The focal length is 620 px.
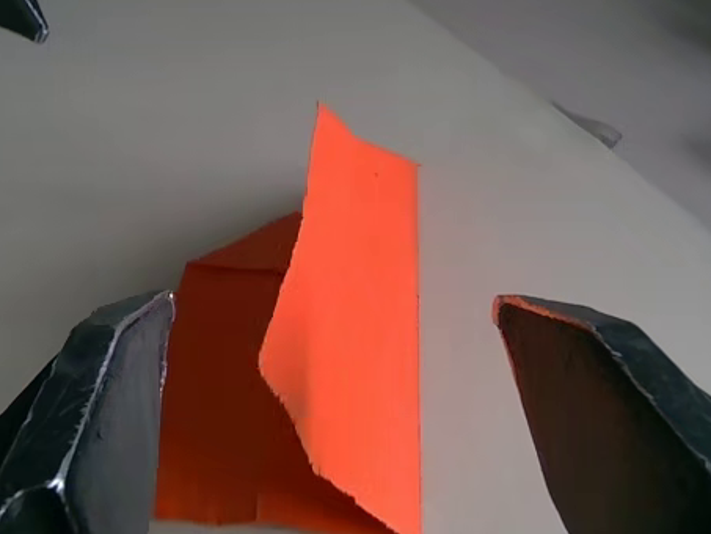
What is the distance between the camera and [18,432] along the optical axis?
6.0 centimetres

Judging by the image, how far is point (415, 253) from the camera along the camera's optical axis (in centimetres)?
19.4

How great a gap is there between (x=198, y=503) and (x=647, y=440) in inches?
3.97

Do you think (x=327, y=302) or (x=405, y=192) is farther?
(x=405, y=192)

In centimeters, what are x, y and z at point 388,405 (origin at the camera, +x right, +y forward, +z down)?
(0.8, 15.1, 3.3)

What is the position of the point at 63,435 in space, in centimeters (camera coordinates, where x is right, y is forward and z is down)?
(-2.9, 6.0, 1.7)

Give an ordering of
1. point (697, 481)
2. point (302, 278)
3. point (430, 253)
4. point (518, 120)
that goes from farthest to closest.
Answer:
point (518, 120) > point (430, 253) > point (302, 278) > point (697, 481)

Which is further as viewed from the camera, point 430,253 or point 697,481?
point 430,253

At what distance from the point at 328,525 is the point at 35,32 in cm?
14.9

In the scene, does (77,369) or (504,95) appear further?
(504,95)

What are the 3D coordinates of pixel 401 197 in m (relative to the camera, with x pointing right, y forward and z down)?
(0.014, 0.198, -0.022)

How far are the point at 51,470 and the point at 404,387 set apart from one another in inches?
4.41

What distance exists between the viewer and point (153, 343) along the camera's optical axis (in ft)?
0.292

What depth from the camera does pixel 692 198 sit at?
23.2cm

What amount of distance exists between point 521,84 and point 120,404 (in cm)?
25.8

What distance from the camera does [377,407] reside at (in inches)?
5.68

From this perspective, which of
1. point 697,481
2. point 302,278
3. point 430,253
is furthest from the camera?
point 430,253

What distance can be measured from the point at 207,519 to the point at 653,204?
0.185 metres

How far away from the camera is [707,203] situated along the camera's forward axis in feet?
0.753

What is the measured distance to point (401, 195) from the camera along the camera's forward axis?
198mm

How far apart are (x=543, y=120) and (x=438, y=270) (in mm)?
109

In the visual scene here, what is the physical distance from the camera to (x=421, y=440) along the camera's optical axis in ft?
0.499

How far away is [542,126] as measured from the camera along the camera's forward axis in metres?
0.261
